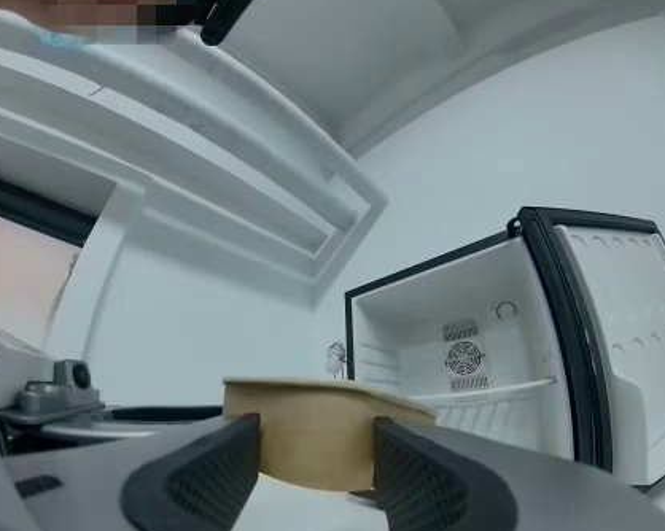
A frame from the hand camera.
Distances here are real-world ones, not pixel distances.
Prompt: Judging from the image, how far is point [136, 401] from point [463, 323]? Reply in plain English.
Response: It comes to 96.2 cm.

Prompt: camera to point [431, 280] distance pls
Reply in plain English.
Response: Approximately 48.7 cm.

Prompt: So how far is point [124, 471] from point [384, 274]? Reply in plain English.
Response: That's roughly 100.1 cm.

